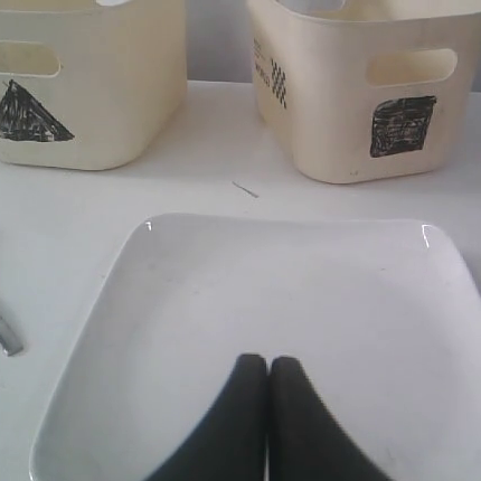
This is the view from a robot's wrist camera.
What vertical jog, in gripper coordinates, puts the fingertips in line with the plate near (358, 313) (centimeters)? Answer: 10.1 centimeters down.
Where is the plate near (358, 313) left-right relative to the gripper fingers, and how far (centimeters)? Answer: 6.4 centimeters to the right.
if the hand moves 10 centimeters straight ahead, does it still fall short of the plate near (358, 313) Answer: Yes.
